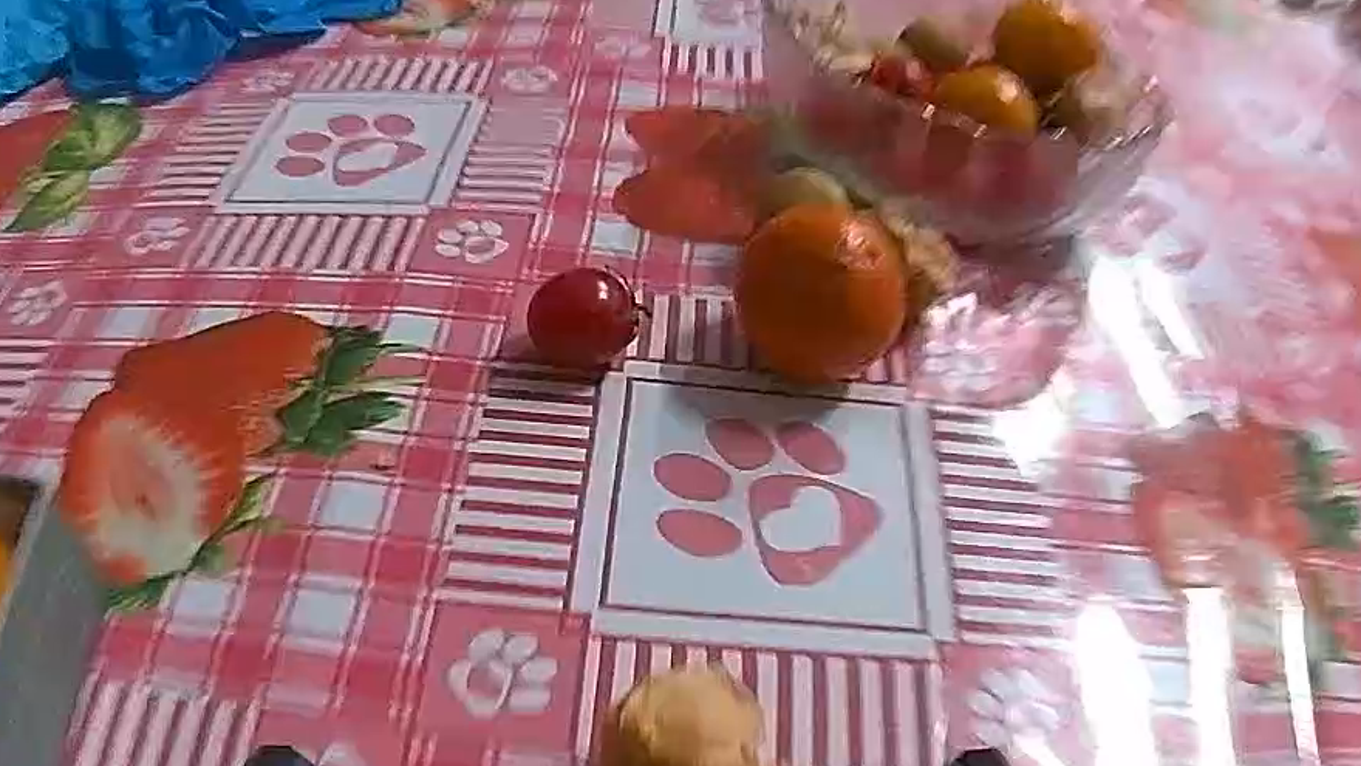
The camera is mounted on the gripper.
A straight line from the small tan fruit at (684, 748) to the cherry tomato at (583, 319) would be 10.4 centimetres long.
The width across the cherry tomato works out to 2.6 centimetres.
